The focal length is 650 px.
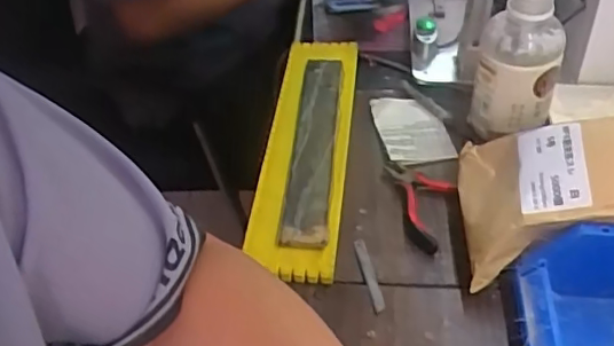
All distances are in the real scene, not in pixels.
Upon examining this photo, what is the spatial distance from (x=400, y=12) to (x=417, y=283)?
42.2 centimetres

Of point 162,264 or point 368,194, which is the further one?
point 368,194

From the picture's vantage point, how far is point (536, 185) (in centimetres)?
50.1

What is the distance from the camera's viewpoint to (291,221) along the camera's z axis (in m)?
0.571

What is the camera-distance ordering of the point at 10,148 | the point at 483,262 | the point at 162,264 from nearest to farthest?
the point at 10,148 < the point at 162,264 < the point at 483,262

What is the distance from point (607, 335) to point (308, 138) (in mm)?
325

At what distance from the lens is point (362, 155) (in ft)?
2.152

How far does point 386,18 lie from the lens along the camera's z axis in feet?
2.729

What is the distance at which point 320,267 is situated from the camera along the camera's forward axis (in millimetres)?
542

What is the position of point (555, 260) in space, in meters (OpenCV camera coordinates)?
(0.188, 0.066, 0.489)

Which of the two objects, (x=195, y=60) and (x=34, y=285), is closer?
(x=34, y=285)

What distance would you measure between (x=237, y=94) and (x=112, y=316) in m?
0.638

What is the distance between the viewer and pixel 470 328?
1.669ft

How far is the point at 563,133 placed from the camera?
51.9 centimetres

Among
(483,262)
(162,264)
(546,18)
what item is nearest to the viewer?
(162,264)

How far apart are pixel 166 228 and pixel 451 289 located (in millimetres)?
271

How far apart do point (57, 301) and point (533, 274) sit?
0.347 m

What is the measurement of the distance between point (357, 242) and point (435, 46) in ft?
0.953

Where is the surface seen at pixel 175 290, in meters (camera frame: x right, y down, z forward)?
(-0.073, 0.065, 0.359)

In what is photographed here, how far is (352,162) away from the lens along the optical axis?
646mm

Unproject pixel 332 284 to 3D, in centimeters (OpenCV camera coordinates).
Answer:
(2.1, 9.3, 53.8)

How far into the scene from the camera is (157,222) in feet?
1.189

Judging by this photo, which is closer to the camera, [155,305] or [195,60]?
[155,305]
